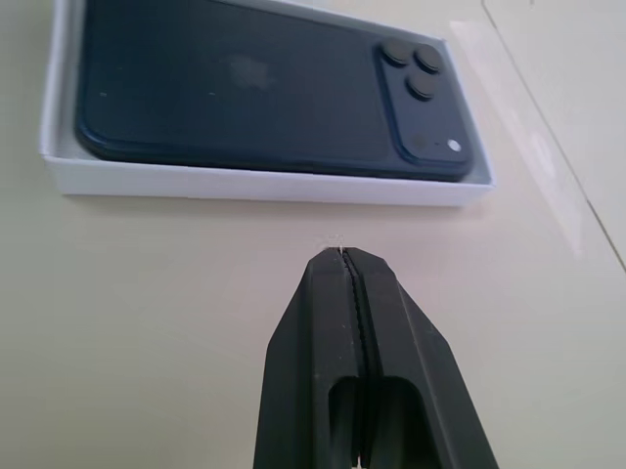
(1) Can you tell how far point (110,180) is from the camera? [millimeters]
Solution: 122 millimeters
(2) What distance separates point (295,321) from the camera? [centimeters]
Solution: 6.8 centimeters
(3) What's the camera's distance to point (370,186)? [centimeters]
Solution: 15.2 centimeters
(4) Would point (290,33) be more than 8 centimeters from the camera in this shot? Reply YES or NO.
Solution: YES
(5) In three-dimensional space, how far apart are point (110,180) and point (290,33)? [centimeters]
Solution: 9.8 centimeters
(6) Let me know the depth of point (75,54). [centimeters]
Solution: 12.7 centimeters
